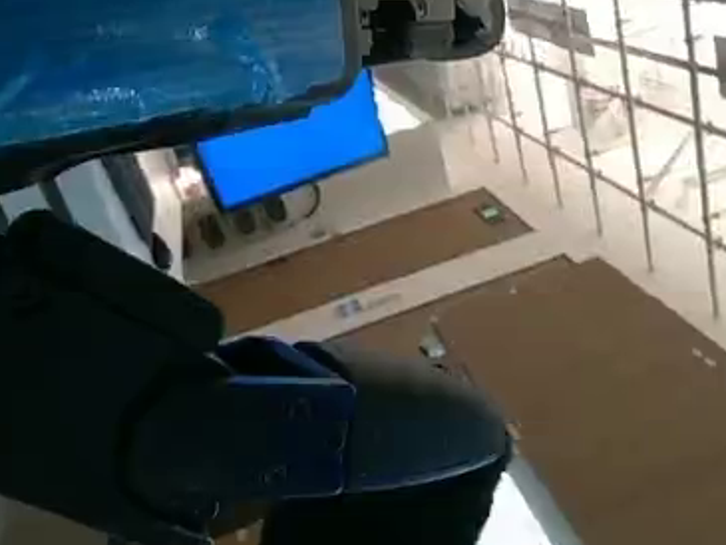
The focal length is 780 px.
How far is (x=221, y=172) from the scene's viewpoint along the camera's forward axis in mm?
1472

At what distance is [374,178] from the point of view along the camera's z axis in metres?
5.372

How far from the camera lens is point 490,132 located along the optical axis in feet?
18.417

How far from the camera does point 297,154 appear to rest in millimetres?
1489

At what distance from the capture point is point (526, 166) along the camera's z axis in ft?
17.443

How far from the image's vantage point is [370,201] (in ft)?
17.749
